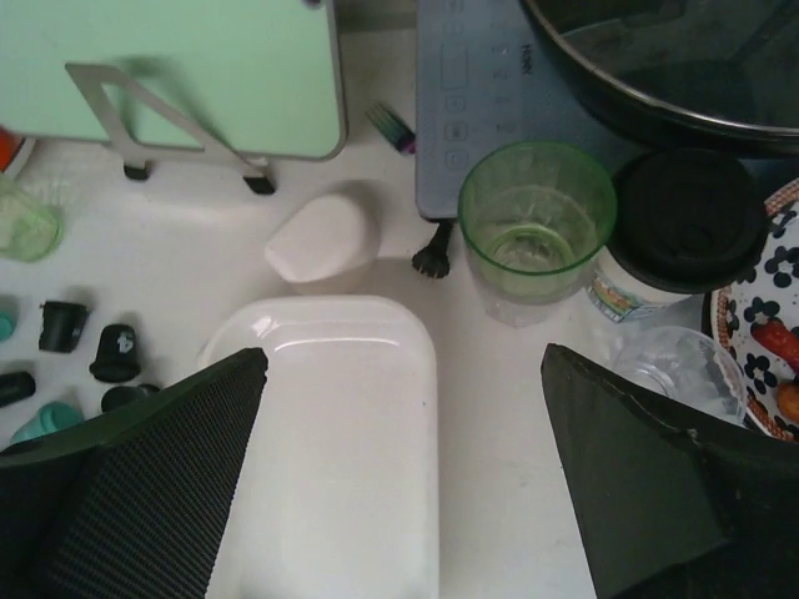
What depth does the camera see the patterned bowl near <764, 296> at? Maybe 32.2 centimeters.
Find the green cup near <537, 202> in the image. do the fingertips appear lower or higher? The fingertips are lower in the image.
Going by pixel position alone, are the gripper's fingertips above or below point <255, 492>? In the picture, the gripper's fingertips are above point <255, 492>.
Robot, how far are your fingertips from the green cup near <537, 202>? roughly 21.3 centimeters
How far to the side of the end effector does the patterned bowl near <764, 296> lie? 24.5 centimeters right, more or less.
